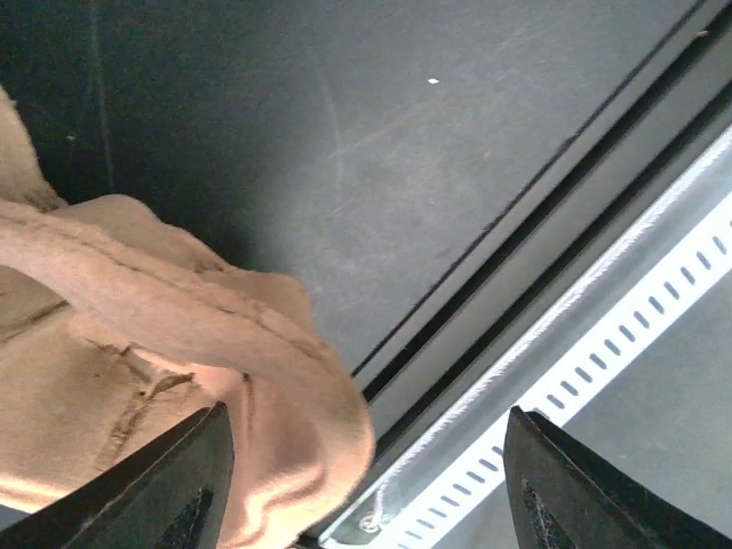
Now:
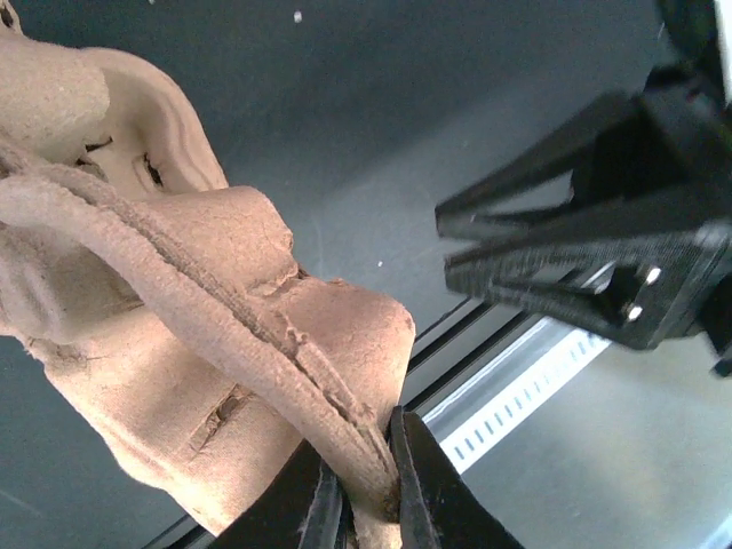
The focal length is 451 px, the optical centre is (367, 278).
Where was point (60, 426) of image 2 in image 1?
hidden
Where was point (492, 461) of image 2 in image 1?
[665, 349]
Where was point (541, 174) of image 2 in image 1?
out of view
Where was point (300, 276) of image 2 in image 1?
moved
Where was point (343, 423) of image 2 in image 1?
moved
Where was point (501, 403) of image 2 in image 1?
[675, 266]
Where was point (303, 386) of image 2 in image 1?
moved
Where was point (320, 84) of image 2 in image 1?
out of view
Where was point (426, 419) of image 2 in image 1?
[554, 311]
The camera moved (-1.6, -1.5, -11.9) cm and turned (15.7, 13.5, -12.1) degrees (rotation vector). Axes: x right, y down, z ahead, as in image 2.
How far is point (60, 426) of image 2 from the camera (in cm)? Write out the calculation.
In image 1: hidden, so can't triangulate
Estimated depth ≈ 26.4 cm
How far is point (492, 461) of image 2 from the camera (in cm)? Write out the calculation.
In image 1: (665, 349)
Lens distortion: small
Corrected for the turn = (665, 349) rotated by (-15.7, -13.5, 12.1) degrees = (519, 519)
Parallax in y = 519 - 461 = 58 px
Pixels from centre = 519 - 278 = 241 px
Depth = (focal length * move down - pixels from centre * move ahead) / parallax = (451 * (-1.5) - 241 * (-11.9)) / 58 = (-676.5 - (-2867.9)) / 58 = 2191.4 / 58 = 37.8 cm
